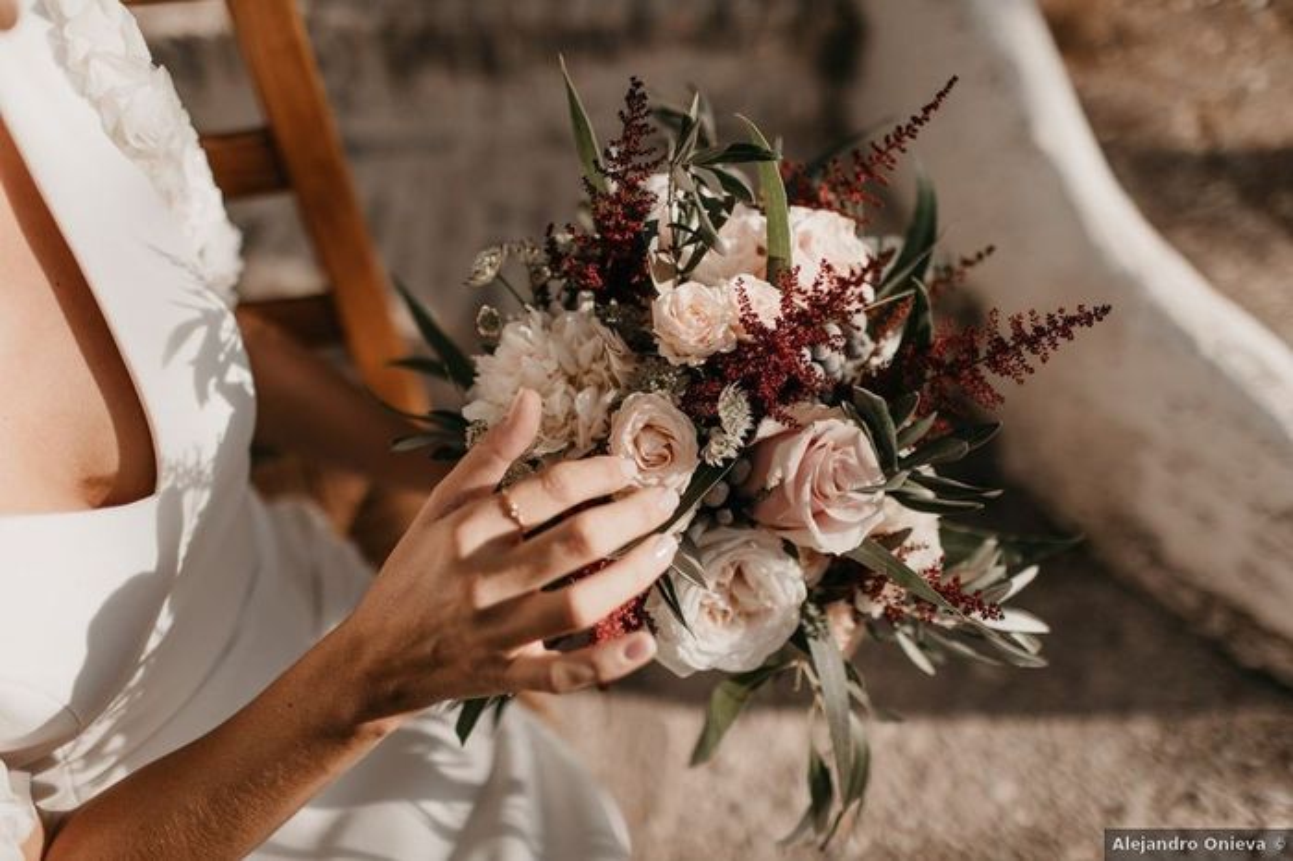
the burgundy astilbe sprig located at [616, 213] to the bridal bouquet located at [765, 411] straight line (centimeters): 11.7
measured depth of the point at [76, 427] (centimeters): 74.8
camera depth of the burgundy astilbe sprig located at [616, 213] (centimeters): 64.1
